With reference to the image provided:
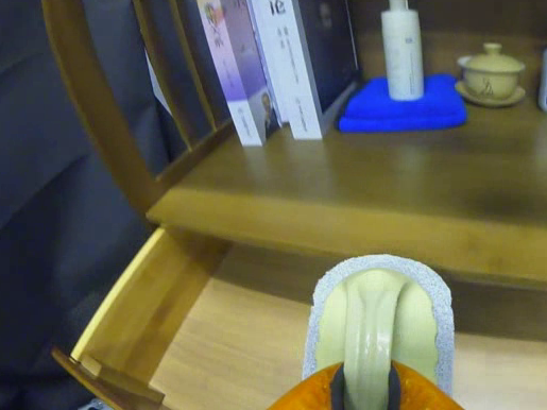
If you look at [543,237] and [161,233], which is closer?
[543,237]

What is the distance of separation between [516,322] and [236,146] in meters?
0.37

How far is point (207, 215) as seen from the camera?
1.036ft

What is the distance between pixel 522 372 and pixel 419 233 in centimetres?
16.6

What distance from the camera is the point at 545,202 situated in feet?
0.66

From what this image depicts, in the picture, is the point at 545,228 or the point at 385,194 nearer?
the point at 545,228

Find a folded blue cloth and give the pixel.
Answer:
(400, 109)

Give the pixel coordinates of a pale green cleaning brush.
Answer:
(377,320)

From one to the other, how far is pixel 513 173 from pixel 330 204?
0.16 metres

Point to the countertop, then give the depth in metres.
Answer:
[451, 193], 0.242 metres

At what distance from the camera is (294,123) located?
0.37m

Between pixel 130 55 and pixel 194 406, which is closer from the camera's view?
pixel 194 406

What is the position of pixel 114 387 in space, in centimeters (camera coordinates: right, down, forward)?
(-15.6, 17.1, 24.3)

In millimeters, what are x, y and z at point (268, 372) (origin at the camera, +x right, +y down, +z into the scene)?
(-14, 175, 289)

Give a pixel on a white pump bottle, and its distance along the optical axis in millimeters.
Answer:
(400, 40), 323 millimeters

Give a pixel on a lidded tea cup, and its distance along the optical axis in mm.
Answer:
[492,73], 296 mm

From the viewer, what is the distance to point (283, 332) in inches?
12.53

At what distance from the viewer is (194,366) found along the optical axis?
32.0 centimetres

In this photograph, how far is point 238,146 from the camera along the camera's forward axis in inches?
16.18

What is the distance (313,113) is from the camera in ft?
1.13

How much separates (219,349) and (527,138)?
0.40 metres

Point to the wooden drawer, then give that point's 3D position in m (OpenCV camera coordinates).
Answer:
[198,342], at (-0.089, 0.163, 0.342)

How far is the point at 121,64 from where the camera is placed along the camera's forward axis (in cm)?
81.1
